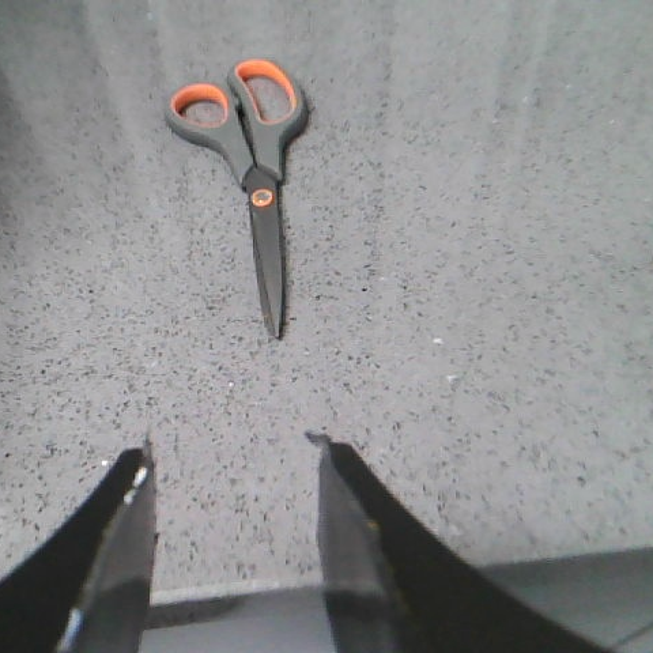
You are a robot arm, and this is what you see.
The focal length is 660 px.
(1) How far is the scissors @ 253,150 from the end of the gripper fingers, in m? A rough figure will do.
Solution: 0.27 metres.
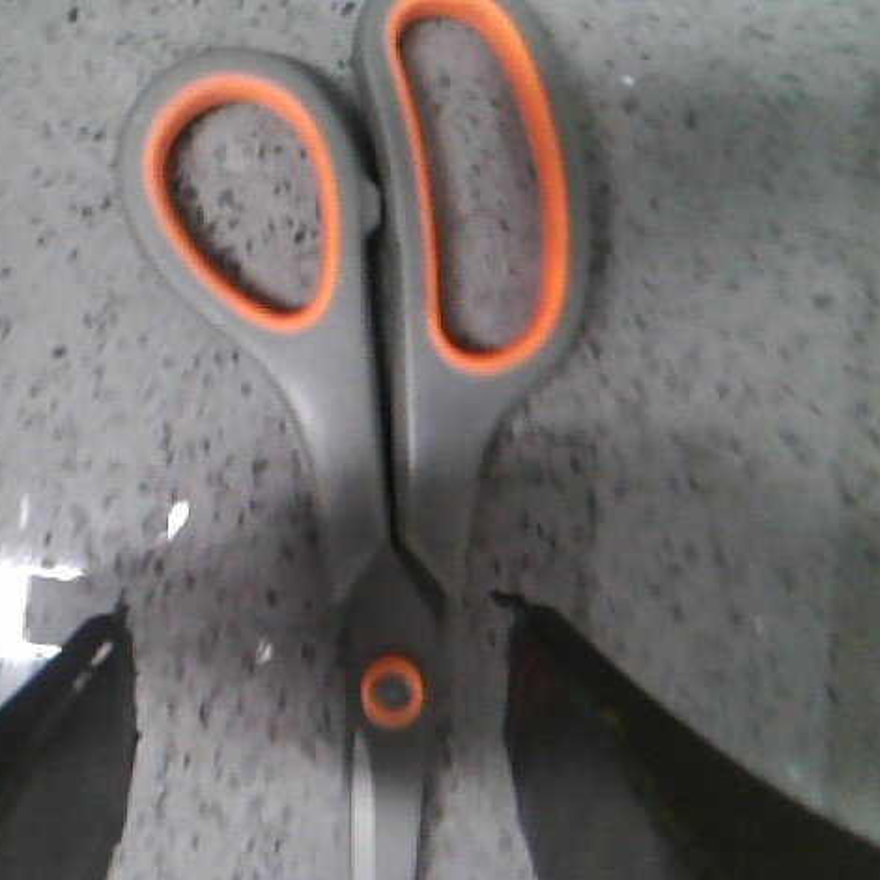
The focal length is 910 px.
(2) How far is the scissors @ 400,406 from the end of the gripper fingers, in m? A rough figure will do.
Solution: 0.06 metres.
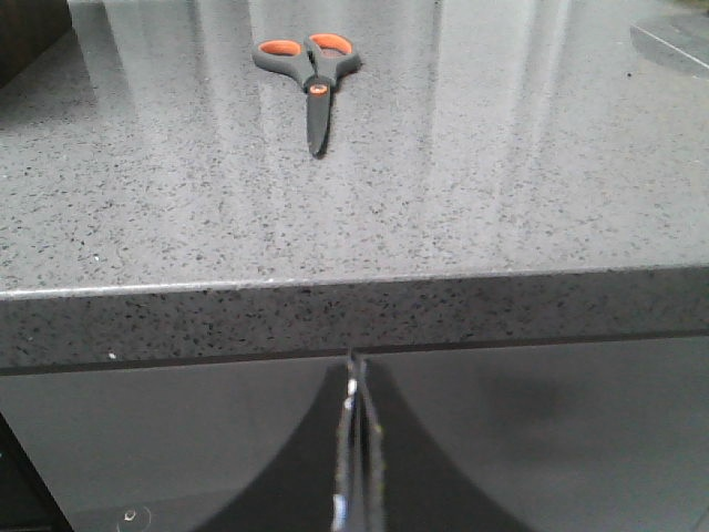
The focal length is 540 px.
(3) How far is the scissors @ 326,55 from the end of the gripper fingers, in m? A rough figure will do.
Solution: 0.35 metres.
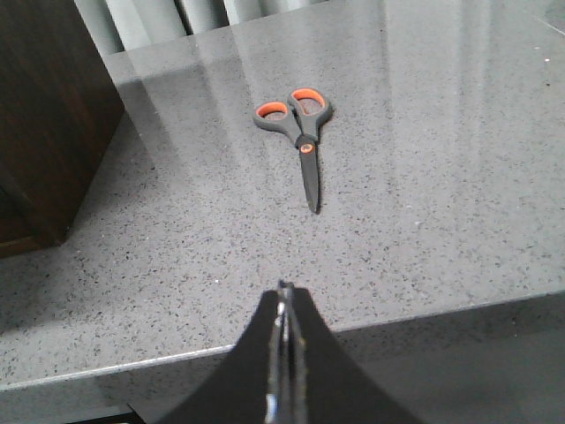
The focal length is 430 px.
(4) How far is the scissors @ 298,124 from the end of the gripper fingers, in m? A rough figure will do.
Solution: 0.33 metres.
